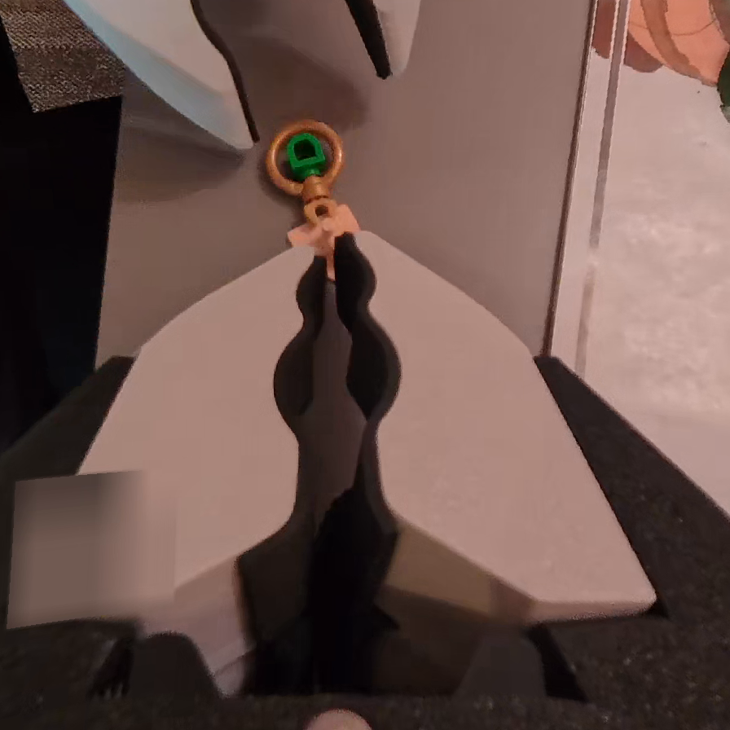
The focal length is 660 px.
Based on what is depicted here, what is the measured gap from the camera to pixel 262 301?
10.5 cm

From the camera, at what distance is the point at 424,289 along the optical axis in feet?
0.36

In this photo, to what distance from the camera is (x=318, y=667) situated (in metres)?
0.14

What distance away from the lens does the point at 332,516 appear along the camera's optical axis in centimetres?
14.3

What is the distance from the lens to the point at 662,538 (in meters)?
0.07

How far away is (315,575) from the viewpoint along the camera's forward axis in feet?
0.46

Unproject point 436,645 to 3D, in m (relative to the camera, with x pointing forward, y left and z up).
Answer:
(0.078, -0.008, -0.031)

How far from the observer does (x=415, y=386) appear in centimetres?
9.0

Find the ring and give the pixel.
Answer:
(305, 127)

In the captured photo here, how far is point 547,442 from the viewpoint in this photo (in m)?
0.08
